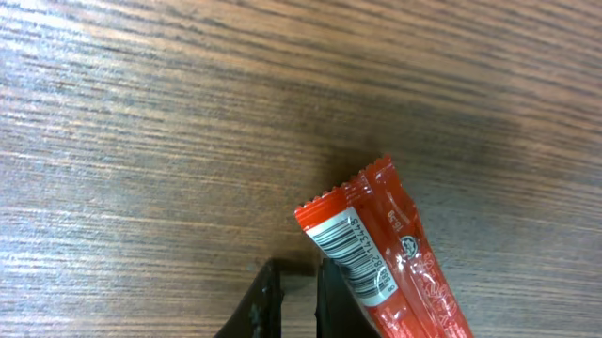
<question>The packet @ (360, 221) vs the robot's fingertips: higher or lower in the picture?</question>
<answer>higher</answer>
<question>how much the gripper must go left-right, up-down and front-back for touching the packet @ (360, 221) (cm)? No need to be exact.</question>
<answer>2 centimeters to the right; 2 centimeters up; 0 centimeters forward</answer>
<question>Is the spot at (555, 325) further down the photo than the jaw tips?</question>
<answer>yes</answer>
